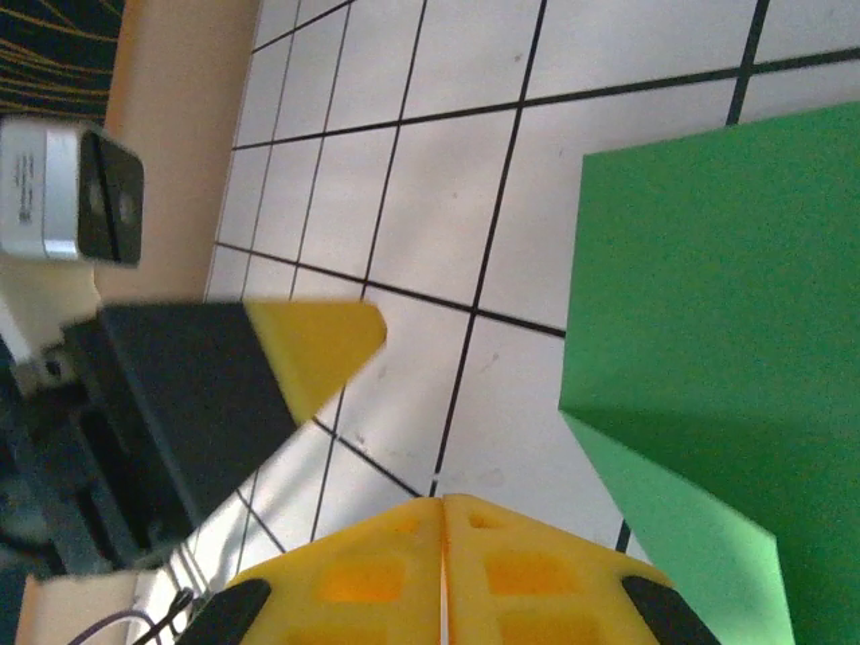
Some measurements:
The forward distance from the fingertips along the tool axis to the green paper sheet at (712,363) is 8.2 centimetres.
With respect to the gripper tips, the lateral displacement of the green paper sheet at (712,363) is 9.0 centimetres right.
